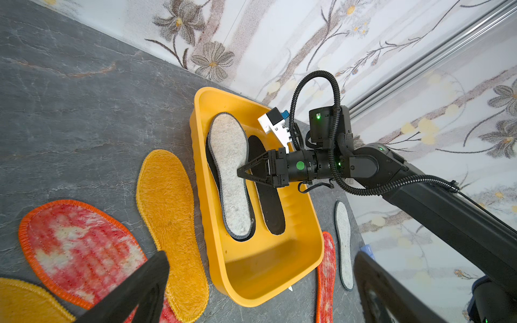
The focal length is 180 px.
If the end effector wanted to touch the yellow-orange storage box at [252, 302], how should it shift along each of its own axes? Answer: 1.4cm left, 16.9cm down, 6.6cm forward
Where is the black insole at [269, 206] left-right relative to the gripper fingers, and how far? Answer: 1.6cm right
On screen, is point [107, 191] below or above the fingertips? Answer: Above
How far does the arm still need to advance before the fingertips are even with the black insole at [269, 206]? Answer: 25.0cm
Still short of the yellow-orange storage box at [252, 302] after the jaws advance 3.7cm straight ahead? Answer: Yes
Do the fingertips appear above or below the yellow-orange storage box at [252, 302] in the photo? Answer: Above
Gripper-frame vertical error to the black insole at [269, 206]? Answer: 18.0cm down
